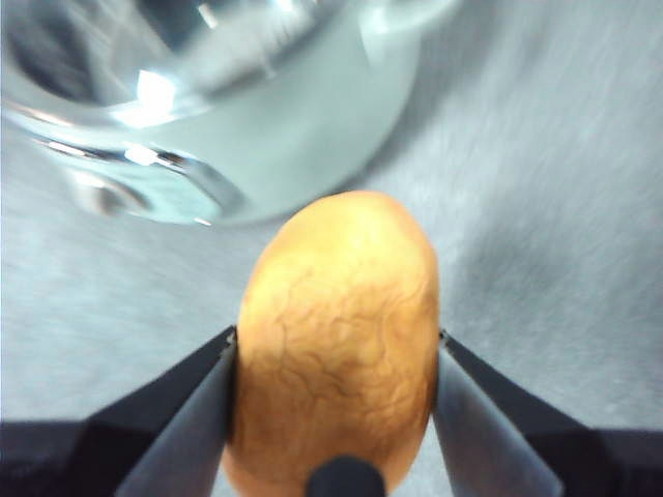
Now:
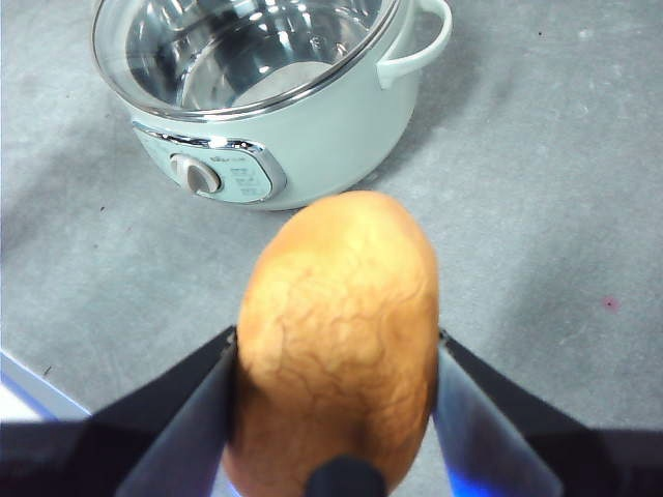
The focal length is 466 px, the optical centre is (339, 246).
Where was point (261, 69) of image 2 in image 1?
[209, 20]
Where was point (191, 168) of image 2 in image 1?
[104, 190]
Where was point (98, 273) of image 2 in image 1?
[19, 303]
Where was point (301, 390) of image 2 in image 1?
moved
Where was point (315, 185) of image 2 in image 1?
[283, 196]
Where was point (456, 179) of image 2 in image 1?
[472, 174]
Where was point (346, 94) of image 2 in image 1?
[316, 79]
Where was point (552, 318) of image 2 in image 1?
[601, 373]
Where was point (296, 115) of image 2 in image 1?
[242, 116]
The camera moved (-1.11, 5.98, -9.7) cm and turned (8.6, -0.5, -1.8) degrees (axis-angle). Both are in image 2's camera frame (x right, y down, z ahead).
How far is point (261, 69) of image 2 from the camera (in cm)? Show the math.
Match in image 1: (209, 20)
Lens distortion: small
Corrected for the turn = (209, 20) rotated by (-8.6, 0.5, 1.8) degrees = (226, 98)
Shift in x = 226 − 261 = -35 px
Pixels from centre = 226 − 339 = -113 px
Depth = (focal length × move right − pixels from centre × move ahead) / shift = (466 × (-1.11) − (-113) × (-9.7)) / (-35) = (-517.26 − 1096.1) / (-35) = -1613.36 / (-35) = 46.1 cm
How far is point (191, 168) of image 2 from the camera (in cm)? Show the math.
Match in image 1: (104, 190)
Lens distortion: small
Corrected for the turn = (104, 190) rotated by (-8.6, 0.5, 1.8) degrees = (112, 253)
Shift in y = 253 − 168 = 85 px
Pixels from centre = 253 − 246 = 7 px
Depth = (focal length × move down − pixels from centre × move ahead) / shift = (466 × 5.98 − 7 × (-9.7)) / 85 = (2786.68 − (-67.9)) / 85 = 2854.58 / 85 = 33.6 cm
